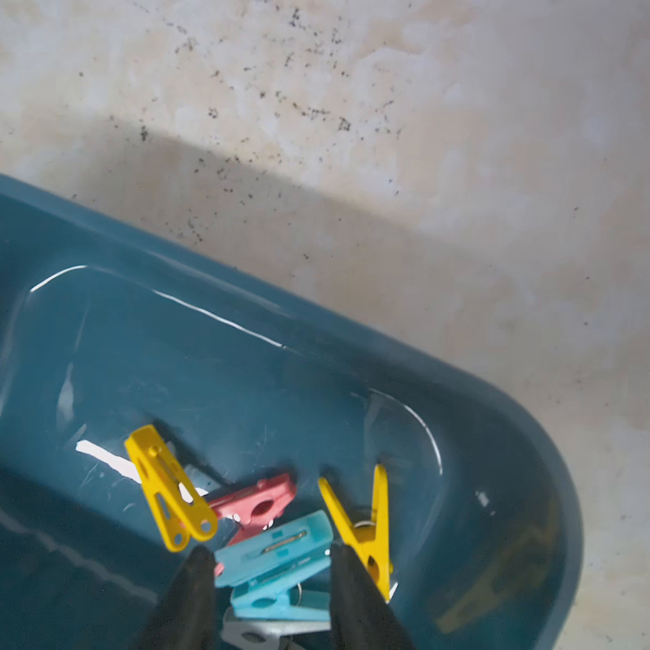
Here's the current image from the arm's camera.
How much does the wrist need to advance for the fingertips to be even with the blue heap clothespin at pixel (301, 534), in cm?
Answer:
roughly 4.9 cm
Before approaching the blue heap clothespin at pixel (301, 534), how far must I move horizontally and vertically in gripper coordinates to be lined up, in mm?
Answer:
right: 12 mm, then down: 59 mm
